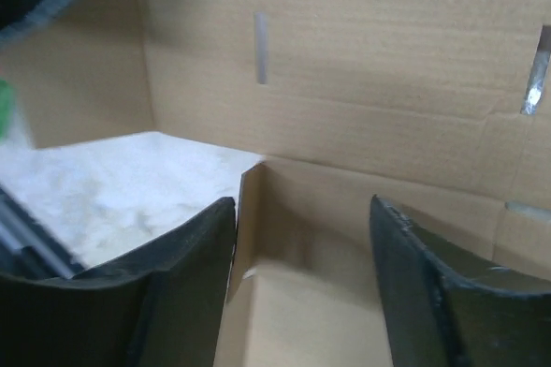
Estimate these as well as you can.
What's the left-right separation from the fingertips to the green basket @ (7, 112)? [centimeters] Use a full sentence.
I need to move sideways to line up with the green basket, and the move is 31.1 cm to the left.
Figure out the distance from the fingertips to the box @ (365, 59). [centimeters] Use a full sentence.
Distance from the claw tips to the box @ (365, 59) is estimated at 7.2 cm.
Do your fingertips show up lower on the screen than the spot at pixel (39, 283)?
No.
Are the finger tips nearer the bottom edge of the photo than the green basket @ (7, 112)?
Yes.
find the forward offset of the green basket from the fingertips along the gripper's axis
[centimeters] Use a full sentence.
The forward distance from the fingertips along the gripper's pointing direction to the green basket is 20.1 cm.
